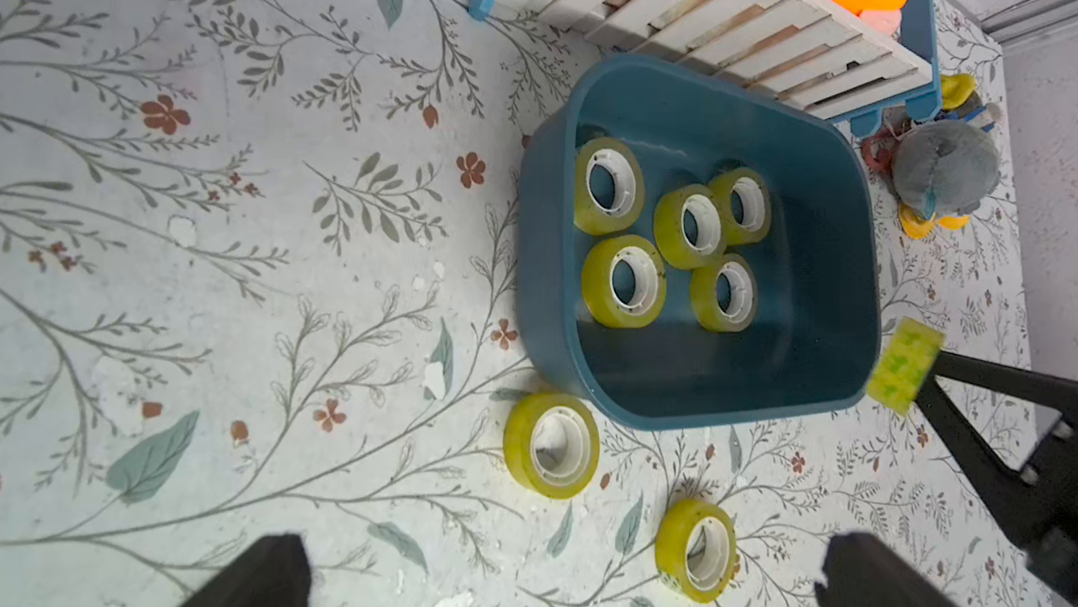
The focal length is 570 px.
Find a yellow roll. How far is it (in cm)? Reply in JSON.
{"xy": [549, 441], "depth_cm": 29.6}
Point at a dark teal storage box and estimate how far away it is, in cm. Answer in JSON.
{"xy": [669, 374], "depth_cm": 35.2}
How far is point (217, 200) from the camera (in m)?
0.228
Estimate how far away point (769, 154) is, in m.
0.396
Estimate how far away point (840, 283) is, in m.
0.403
